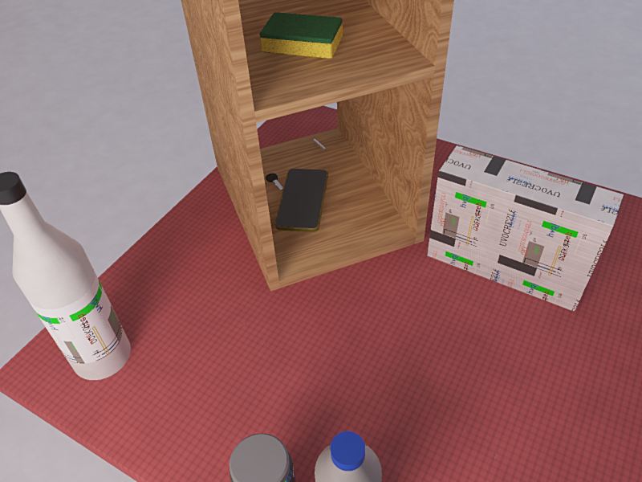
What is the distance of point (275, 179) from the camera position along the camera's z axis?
3.211 ft

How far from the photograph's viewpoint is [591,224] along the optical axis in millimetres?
683

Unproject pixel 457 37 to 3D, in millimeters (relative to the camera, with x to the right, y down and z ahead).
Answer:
(633, -947, 2697)

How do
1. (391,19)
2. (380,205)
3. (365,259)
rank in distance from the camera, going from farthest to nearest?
(380,205)
(365,259)
(391,19)

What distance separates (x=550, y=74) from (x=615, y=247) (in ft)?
5.947

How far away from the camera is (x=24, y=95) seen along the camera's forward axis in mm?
2496

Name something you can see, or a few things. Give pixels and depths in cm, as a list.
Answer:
- box [520,225]: 73.9 cm
- bottle [62,287]: 62.0 cm
- sponge [302,34]: 68.3 cm
- phone [302,200]: 93.2 cm

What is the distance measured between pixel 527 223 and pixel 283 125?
546 millimetres

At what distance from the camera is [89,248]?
1845mm

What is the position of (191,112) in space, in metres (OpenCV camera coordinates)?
(-0.527, -0.520, 2.354)

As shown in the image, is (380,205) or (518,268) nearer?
(518,268)

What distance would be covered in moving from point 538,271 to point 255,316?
0.387 metres

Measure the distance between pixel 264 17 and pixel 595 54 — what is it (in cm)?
224.4

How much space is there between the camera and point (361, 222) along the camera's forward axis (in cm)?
90.4

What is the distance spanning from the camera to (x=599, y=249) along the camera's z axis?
700 millimetres

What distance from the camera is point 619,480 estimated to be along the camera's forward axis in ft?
2.070

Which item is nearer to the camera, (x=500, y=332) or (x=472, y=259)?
(x=500, y=332)

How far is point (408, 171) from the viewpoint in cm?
82.9
